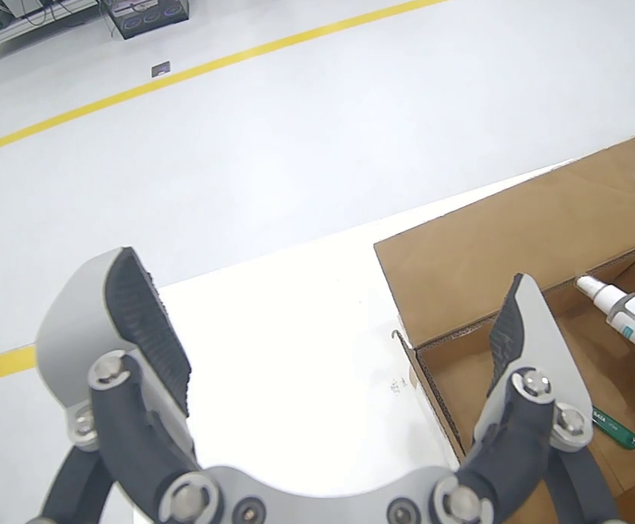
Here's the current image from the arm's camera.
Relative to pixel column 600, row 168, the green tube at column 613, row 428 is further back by 0.06m.
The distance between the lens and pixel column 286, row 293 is 0.62m.
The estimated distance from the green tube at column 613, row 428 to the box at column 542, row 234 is 0.28m.
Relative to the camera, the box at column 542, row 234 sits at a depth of 0.37m.
